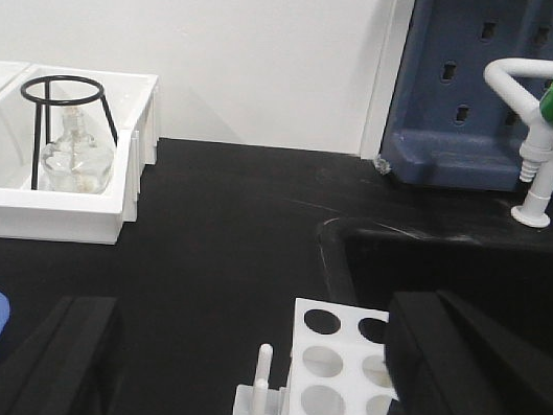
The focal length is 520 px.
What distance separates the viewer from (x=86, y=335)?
0.10 metres

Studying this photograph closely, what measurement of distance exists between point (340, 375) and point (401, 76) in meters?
0.49

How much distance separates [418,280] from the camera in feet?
1.75

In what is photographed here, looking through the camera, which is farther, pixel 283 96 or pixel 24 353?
pixel 283 96

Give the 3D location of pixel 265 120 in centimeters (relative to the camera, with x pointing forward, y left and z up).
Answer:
(73.6, 1.6, 12.4)

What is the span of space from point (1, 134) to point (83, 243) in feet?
0.48

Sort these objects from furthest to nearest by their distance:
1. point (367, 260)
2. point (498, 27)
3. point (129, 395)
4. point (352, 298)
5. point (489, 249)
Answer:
point (498, 27) → point (489, 249) → point (367, 260) → point (352, 298) → point (129, 395)

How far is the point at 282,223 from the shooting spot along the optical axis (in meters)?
0.58

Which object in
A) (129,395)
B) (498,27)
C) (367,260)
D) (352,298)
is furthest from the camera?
(498,27)

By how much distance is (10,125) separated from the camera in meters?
0.55

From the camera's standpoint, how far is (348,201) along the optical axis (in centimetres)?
64.3

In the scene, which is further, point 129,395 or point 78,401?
point 129,395

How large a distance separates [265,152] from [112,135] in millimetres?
238

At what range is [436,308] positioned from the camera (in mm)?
113

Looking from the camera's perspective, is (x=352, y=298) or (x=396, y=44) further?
(x=396, y=44)

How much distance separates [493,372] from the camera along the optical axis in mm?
91

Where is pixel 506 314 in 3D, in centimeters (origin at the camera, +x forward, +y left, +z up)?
(51.8, -22.3, -10.4)

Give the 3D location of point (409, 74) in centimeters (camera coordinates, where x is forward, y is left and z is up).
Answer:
(67.6, -17.2, 17.3)

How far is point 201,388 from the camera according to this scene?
1.265 feet

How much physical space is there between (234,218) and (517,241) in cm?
32.6

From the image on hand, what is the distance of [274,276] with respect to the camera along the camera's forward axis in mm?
504

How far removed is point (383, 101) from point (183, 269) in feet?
1.24
